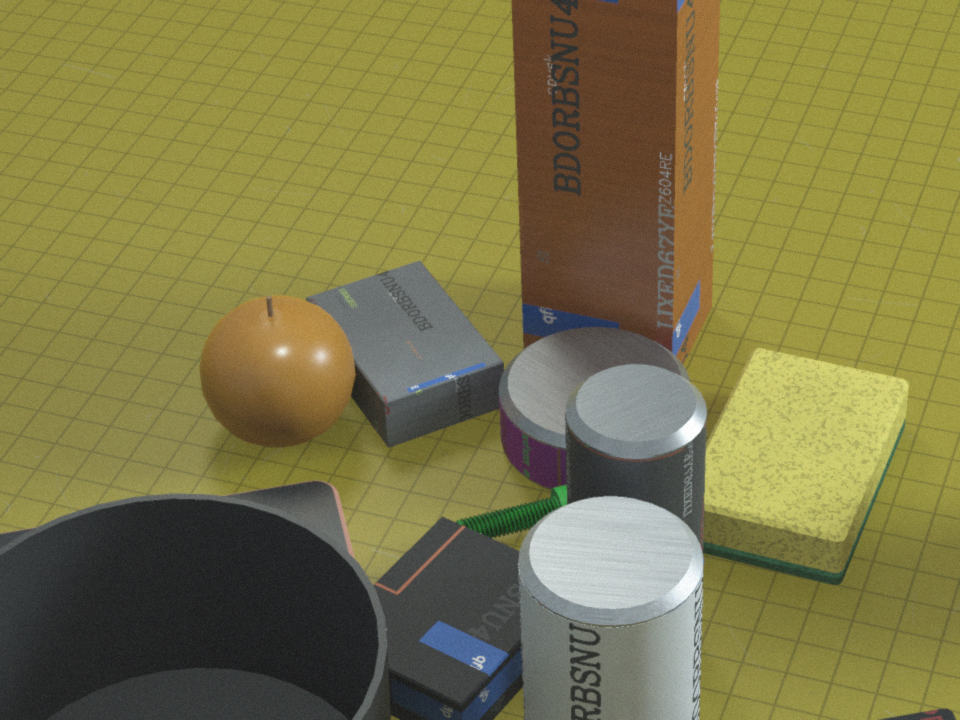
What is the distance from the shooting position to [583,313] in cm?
112.4

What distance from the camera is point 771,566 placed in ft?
3.400

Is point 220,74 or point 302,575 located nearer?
point 302,575

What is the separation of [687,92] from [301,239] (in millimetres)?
264

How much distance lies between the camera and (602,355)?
109.9cm

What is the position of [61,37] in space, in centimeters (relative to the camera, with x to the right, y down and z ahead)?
(-23.8, -18.3, 139.6)

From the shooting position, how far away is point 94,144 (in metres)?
1.310

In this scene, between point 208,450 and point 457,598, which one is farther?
point 208,450

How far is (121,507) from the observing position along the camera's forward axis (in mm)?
946

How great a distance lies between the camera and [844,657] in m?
0.998

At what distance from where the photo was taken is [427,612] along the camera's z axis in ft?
3.243

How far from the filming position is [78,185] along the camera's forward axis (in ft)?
4.201

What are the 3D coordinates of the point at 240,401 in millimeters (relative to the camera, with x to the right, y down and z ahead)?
(-105, 18, 1075)

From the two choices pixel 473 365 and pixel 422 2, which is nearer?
pixel 473 365

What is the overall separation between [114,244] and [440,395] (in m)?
0.226

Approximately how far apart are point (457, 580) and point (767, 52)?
1.540 ft

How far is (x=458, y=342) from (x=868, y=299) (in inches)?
8.11
